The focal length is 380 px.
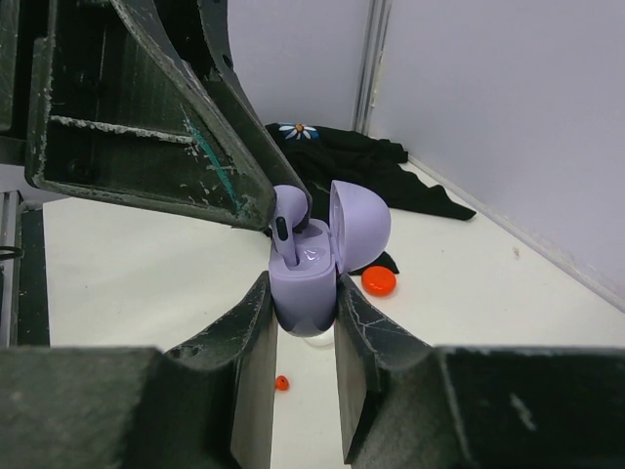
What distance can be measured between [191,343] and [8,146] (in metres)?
0.10

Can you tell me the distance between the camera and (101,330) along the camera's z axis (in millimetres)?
459

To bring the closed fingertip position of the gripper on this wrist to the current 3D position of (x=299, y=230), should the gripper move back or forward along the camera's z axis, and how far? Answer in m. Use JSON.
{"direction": "back", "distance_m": 0.020}

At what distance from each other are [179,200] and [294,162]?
586 mm

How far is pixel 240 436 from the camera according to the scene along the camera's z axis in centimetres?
6.6

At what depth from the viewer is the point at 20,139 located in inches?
4.94

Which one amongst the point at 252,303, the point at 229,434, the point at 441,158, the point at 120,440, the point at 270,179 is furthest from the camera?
the point at 441,158

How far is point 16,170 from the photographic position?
648 millimetres

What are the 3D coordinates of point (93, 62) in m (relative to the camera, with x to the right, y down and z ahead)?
(-0.071, -0.056, 0.122)

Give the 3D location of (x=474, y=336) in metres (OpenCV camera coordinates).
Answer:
(0.209, 0.130, 0.490)

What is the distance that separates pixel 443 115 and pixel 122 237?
61.7cm

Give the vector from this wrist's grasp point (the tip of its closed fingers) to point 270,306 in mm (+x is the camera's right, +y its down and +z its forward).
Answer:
(-11, 4, -38)

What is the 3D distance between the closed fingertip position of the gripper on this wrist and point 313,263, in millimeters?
35

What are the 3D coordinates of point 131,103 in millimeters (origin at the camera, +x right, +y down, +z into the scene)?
(-58, -42, 121)

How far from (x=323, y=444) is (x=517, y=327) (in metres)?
0.30

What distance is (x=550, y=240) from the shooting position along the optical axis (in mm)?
616

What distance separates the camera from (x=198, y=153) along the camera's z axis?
4.56 inches

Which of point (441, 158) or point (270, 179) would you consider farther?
point (441, 158)

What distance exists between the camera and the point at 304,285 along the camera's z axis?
109 mm

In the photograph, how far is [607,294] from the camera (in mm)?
553

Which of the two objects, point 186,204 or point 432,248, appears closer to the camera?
point 186,204

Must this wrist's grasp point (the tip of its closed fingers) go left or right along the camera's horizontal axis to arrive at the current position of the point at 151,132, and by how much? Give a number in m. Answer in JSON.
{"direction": "left", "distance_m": 0.049}

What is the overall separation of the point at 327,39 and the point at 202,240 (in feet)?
1.62

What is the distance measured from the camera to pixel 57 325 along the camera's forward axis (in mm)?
461

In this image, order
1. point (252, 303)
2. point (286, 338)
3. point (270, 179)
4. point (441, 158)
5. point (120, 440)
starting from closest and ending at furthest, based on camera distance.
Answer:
point (120, 440), point (252, 303), point (270, 179), point (286, 338), point (441, 158)

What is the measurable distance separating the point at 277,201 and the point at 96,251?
21.40 inches

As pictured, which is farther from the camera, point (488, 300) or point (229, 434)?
point (488, 300)
